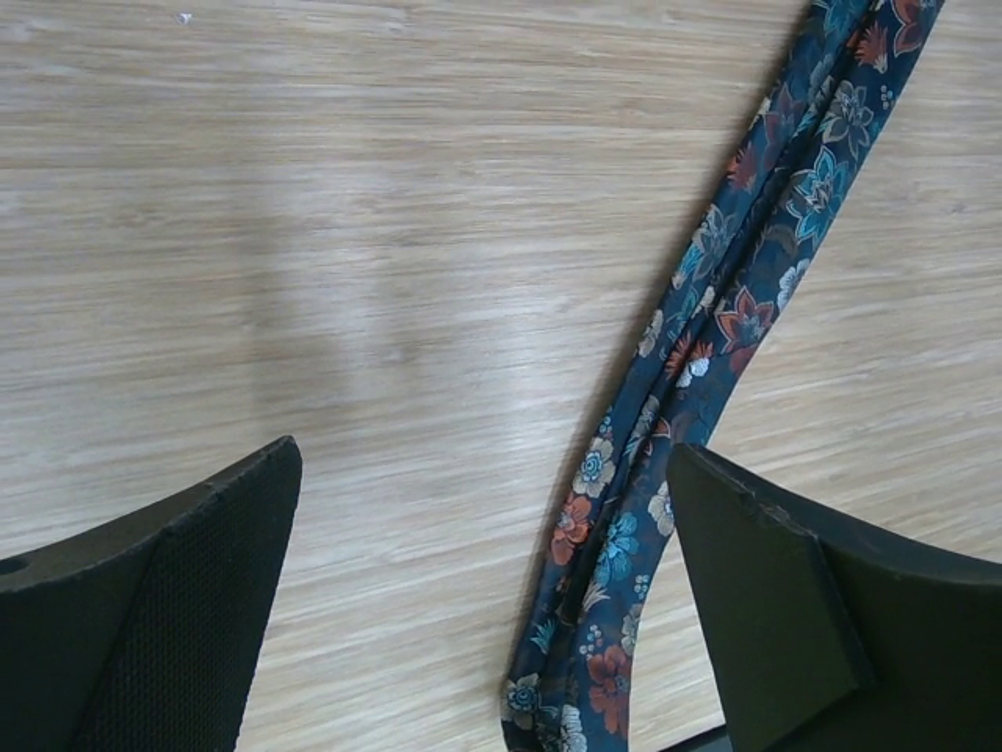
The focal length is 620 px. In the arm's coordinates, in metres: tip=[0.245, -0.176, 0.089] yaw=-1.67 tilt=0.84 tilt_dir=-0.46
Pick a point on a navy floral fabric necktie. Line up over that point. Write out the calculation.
Navy floral fabric necktie: at (811, 133)
Going straight down, the gripper lands at: (412, 408)
Offset right in the picture: about 0.171 m
Offset up in the picture: about 0.110 m
Picture right, in the arm's axes = (cos(yaw), sin(yaw)) = (cos(-1.67), sin(-1.67)) = (-0.099, -0.995)
Picture up, in the arm's axes = (-sin(yaw), cos(yaw)) = (0.995, -0.099)
Move = offset right * picture right + offset up * picture up = 0.171 * (-0.099, -0.995) + 0.110 * (0.995, -0.099) = (0.093, -0.181) m
Target = tip + move = (0.245, -0.176) + (0.093, -0.181) = (0.338, -0.357) m
Distance to move = sqrt(0.093^2 + (-0.181)^2) = 0.203 m
Lined up already (within 0.02 m)? 0.203 >= 0.02, so no
